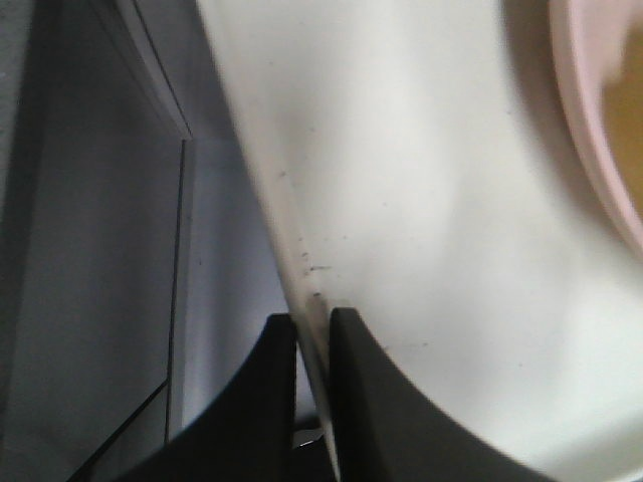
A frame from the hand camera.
Question: Estimate how far from the lens pixel column 315, row 30 is.
[A] 4.8 inches
[B] 3.2 inches
Answer: [A]

Question: Is pixel column 590, row 90 located more distant from the camera compared to pixel column 16, row 36?
[A] No
[B] Yes
Answer: [A]

Question: Which has more distance from the camera: pixel column 216, row 431 or pixel column 457, row 42?
[A] pixel column 457, row 42
[B] pixel column 216, row 431
Answer: [A]

Question: Where along the depth axis is pixel column 492, row 280, counting from the camera?
[A] 5.5 inches
[B] 9.2 inches
[C] 3.3 inches
Answer: [A]

Question: Estimate how far from the lens pixel column 590, row 170 is.
[A] 5.6 inches
[B] 2.8 inches
Answer: [A]

Question: How far is it from pixel column 315, row 30 over to pixel column 492, row 280?
[A] 3.3 inches
[B] 1.5 inches
[C] 0.7 inches
[D] 0.3 inches
Answer: [A]

